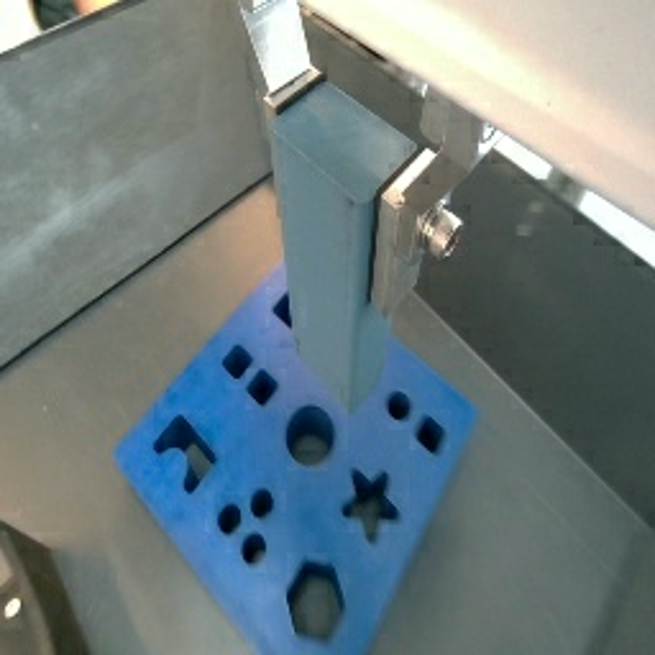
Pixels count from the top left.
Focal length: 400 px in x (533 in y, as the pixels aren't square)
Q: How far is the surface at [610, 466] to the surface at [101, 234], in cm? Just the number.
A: 56.0
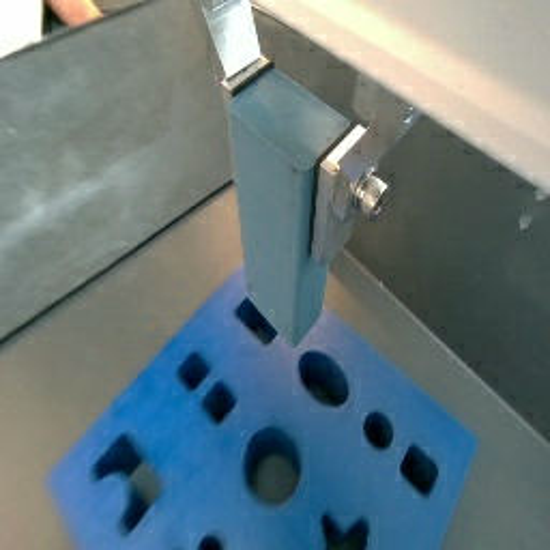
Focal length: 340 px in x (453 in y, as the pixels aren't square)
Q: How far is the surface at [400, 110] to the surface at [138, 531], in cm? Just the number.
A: 24.2
